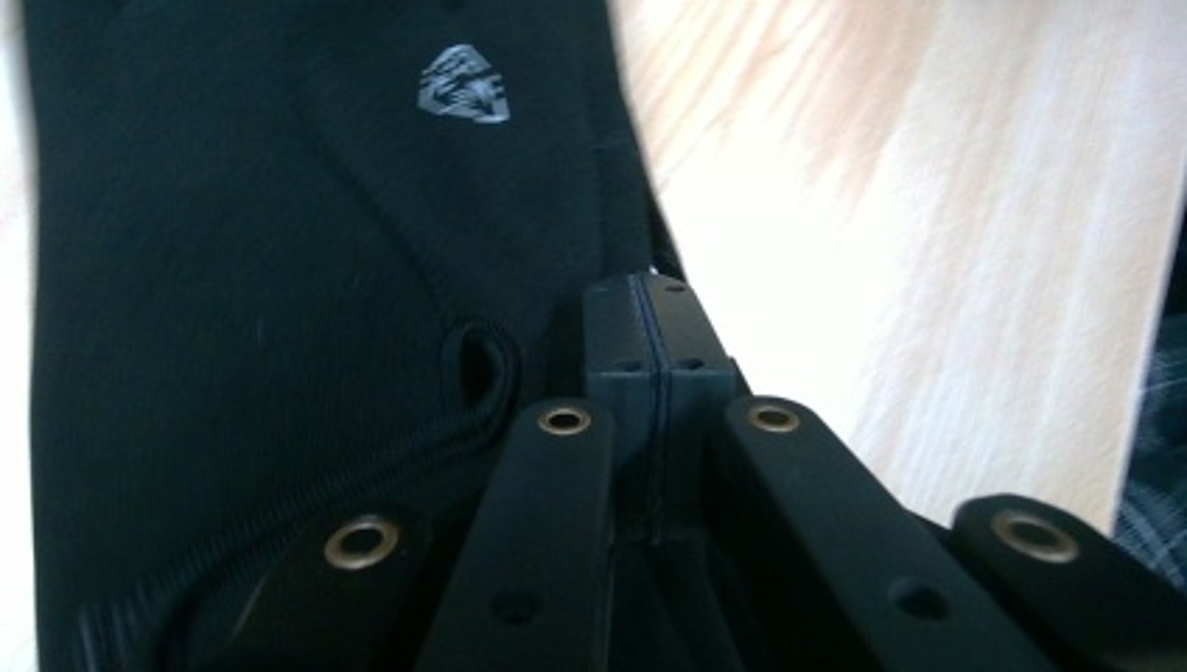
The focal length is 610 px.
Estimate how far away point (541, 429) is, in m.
0.075
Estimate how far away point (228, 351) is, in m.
0.096
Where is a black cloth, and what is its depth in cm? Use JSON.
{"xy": [328, 233], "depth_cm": 10.4}
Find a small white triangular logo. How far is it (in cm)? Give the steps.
Location: (463, 91)
Opposite edges: (421, 84), (502, 84)
Size in the image = 502 - 421 = 81 px
Actual size ≈ 1.6 cm
Distance = focal length * actual size / size in the image = 610 * 1.6 / 81 = 12.0 cm
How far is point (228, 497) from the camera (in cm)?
9.1
